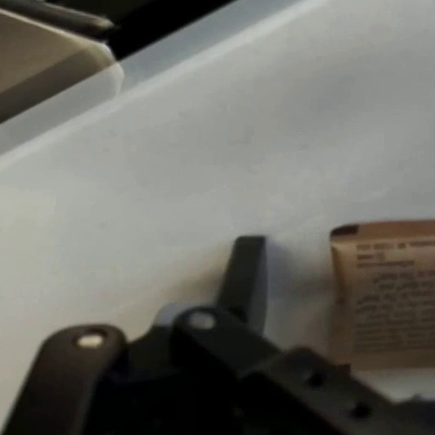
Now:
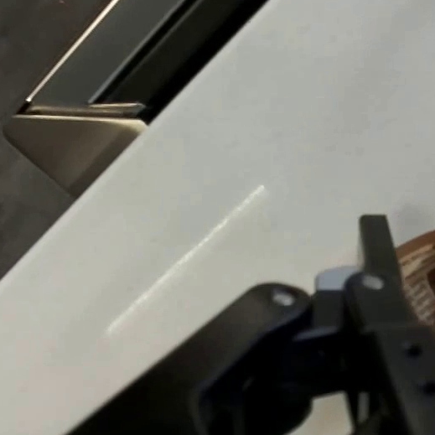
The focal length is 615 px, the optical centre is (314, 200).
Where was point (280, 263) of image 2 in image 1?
hidden
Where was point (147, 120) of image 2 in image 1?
[115, 50]
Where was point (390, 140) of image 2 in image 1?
[425, 188]
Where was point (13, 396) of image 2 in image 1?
out of view
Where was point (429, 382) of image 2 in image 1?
on the gripper
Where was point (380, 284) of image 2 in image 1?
on the gripper
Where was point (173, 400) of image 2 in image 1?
on the gripper
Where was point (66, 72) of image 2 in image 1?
out of view
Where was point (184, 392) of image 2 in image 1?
on the gripper
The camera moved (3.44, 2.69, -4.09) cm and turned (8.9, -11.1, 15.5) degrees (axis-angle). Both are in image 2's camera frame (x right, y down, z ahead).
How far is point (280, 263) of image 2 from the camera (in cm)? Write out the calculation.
Match in image 1: hidden, so can't triangulate
Estimated depth ≈ 19.8 cm
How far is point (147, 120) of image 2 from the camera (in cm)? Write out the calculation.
Match in image 1: (115, 50)
Lens distortion: small
With the camera's turn undone = (115, 50) rotated by (-8.9, 11.1, -15.5) degrees = (224, 191)
Disparity in x = 224 - 147 = 77 px
Pixels from centre = 224 - 314 = -90 px
Depth = (focal length * move right - pixels from centre * move ahead) / disparity = (615 * 3.44 - (-90) * (-4.09)) / 77 = (2115.6 - 368.1) / 77 = 1747.5 / 77 = 22.7 cm
